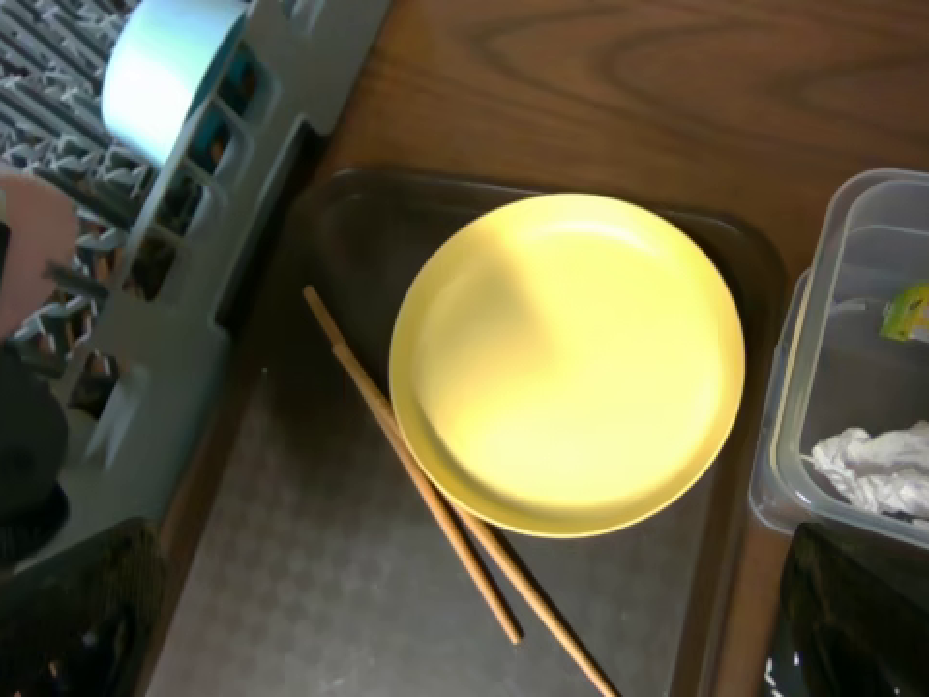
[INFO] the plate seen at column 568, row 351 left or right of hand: right
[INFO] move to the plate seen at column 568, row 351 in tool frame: 5.6 cm to the right, 7.6 cm down, 24.5 cm forward
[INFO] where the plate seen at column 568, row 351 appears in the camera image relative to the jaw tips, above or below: above
